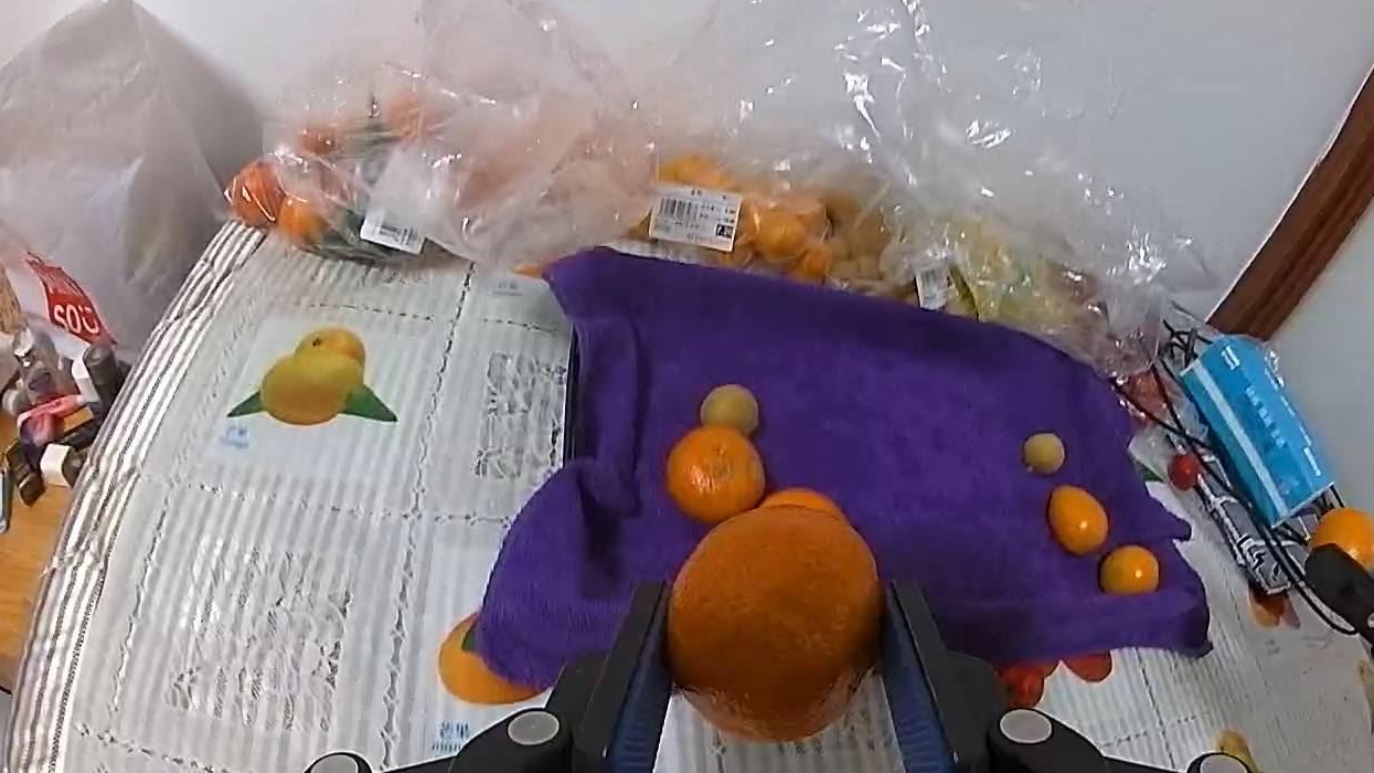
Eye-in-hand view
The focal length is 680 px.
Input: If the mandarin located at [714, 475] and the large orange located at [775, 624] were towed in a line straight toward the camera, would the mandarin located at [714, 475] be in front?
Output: no
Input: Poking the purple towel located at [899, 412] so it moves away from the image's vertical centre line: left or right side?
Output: left
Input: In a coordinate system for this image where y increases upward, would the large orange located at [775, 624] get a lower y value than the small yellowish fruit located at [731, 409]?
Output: yes
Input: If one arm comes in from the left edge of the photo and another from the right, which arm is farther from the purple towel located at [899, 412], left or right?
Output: left
